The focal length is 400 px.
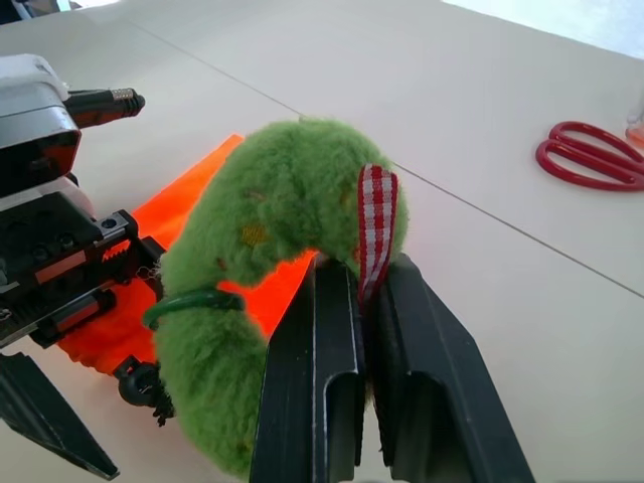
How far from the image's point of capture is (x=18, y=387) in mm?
117

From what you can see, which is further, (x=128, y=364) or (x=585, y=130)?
(x=585, y=130)

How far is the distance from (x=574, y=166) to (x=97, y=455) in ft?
1.268

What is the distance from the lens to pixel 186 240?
0.089m

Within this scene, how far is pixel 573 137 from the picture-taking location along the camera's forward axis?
36.6 cm

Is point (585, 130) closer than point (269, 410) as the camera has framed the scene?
No

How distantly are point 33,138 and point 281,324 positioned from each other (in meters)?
0.102

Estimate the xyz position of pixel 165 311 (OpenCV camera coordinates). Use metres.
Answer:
(-0.035, 0.016, 0.091)

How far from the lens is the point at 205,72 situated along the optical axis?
467 millimetres

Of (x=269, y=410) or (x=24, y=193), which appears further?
(x=24, y=193)

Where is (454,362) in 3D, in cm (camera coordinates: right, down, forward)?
(2.1, 1.9, 6.1)

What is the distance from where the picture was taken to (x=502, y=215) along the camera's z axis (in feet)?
0.987

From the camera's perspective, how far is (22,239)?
0.444 feet

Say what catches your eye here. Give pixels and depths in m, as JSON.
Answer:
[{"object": "green disc", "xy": [193, 301], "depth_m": 0.089}]

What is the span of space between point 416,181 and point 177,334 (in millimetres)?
275

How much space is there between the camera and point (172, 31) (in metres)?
0.545

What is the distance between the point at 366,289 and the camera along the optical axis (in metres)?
0.078

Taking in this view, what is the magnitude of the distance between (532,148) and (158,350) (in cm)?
37.0
